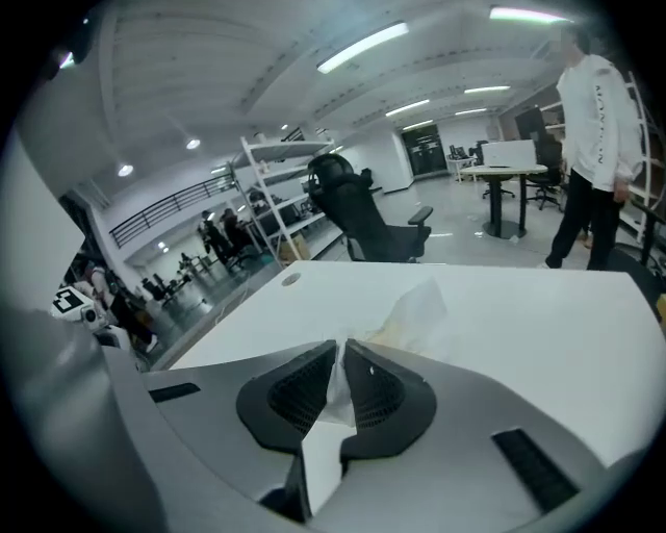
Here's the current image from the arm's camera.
Give the range difference of point (266, 269) relative to point (454, 273). (in m)
2.22
Tell me the distance from the camera to point (299, 152). (in m)
2.47
How far does the camera sit from point (277, 249) (m)?
2.37
Please report the distance between the lens and point (233, 265). (in m)
3.10
